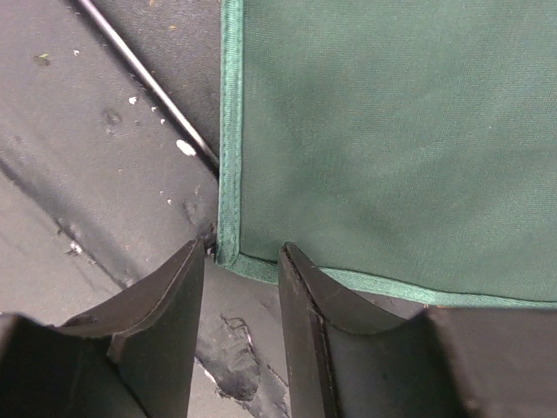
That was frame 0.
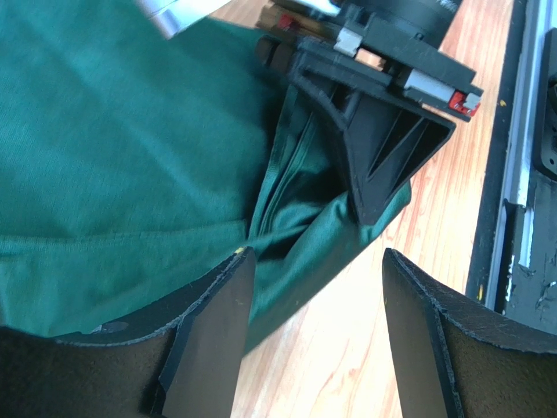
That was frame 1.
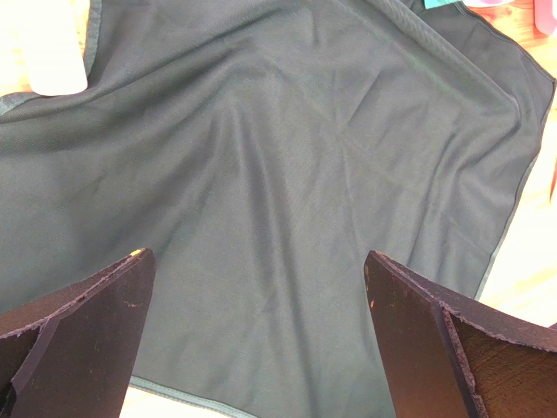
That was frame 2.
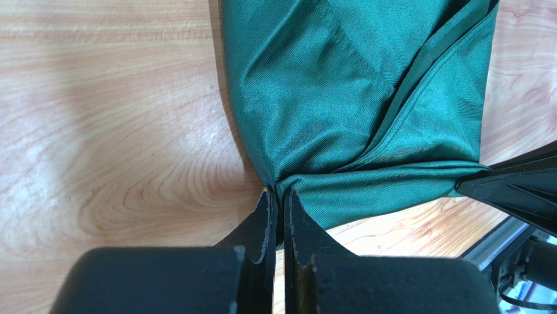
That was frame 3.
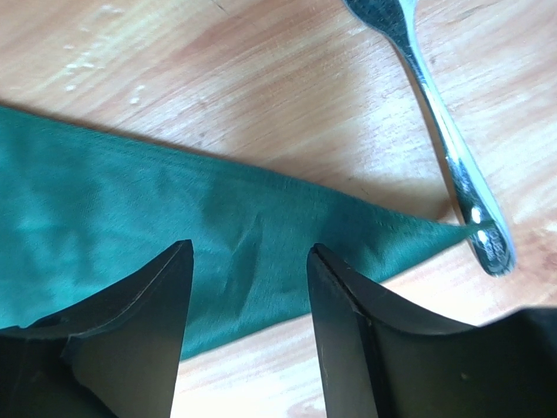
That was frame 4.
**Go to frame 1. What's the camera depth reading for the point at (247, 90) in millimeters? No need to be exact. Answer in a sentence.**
The depth is 256 millimetres.

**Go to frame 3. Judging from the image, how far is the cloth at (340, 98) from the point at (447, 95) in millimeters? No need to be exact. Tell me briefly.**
121 millimetres

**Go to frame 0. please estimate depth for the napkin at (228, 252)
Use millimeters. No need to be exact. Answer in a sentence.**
It's about 149 millimetres away.

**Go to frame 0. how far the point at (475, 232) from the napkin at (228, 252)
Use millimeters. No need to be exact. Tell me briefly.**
Around 97 millimetres, point to point.

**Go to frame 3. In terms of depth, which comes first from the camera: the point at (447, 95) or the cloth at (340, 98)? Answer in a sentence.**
The cloth at (340, 98) is closer.

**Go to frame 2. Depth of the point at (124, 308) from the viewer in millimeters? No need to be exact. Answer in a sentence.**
The camera is 113 millimetres from the point at (124, 308).

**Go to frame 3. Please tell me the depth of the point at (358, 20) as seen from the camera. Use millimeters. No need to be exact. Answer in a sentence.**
Its depth is about 173 millimetres.

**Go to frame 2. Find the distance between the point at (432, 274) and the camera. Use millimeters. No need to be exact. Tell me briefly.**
Around 375 millimetres.

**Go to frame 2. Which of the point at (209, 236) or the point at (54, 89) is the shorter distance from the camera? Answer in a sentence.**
The point at (54, 89) is nearer.

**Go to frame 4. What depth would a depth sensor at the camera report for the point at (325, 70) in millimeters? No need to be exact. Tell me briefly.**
Depth: 137 millimetres.

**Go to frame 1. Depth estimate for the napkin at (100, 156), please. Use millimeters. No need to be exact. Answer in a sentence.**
The napkin at (100, 156) sits about 215 millimetres away.

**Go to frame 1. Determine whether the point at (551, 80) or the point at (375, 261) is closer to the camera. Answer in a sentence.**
It's the point at (375, 261).

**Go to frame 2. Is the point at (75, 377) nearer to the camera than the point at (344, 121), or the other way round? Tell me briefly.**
The point at (75, 377), by the look of it.

